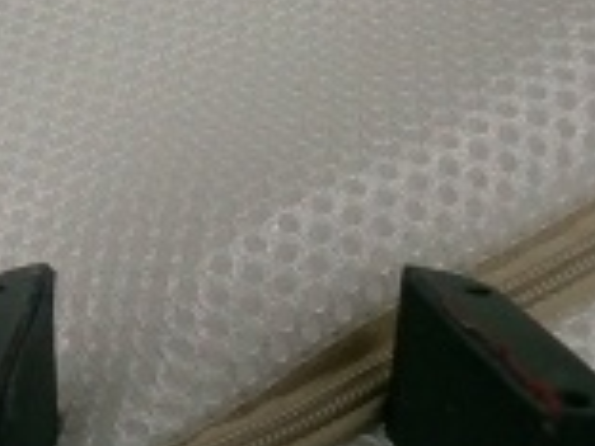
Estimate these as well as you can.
What is the distance between the camera and the spot at (280,325)? Report lengths in centimetres.
9.6
Quick one: depth of the spot at (440,360)? Report lengths in centimetres.
8.6
How far is the spot at (162,242) from the spot at (562,390)? Report lengths in centimetres.
5.0
what is distance of the spot at (108,341) to the camera
Report lengths in centimetres.
9.4
how far away is the spot at (165,192) from the camera in this shot
Report lengths in centimetres.
11.0
